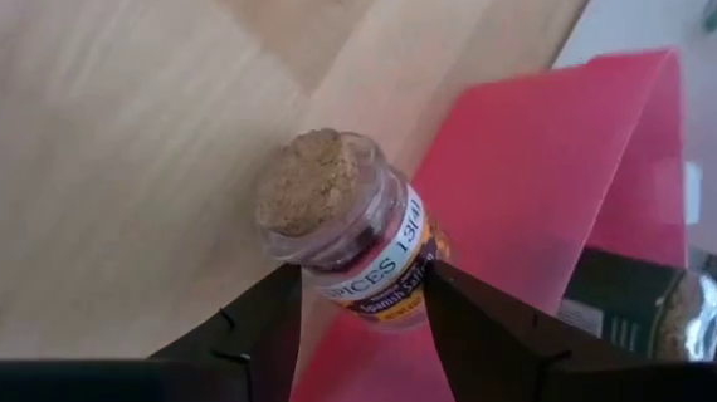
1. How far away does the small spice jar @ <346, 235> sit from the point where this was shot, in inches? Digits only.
3.7
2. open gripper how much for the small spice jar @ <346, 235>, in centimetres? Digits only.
4.9
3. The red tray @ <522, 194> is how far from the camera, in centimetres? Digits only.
12.1
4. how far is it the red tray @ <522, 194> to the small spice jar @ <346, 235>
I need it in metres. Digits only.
0.061
